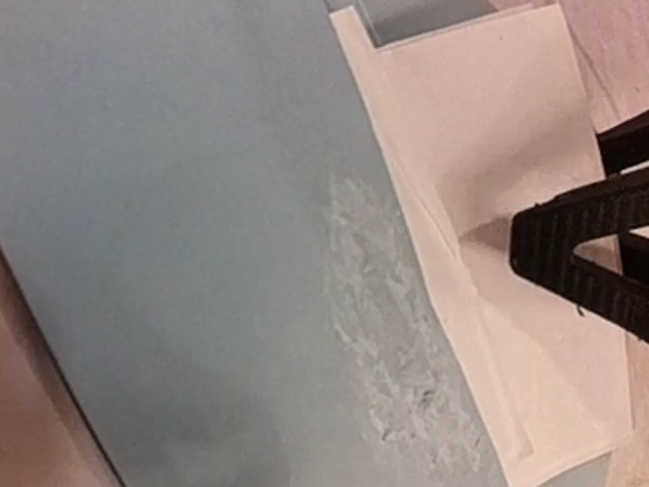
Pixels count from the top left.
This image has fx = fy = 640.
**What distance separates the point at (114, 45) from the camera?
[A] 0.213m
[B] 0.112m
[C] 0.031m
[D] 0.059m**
B

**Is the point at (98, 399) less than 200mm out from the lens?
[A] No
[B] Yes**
B

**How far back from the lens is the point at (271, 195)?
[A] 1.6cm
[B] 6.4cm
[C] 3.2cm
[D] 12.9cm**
D

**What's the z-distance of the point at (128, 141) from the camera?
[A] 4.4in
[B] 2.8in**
A

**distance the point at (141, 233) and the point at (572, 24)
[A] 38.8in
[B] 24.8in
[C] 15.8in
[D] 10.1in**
D

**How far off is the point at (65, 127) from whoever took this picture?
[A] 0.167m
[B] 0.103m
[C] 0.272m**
B

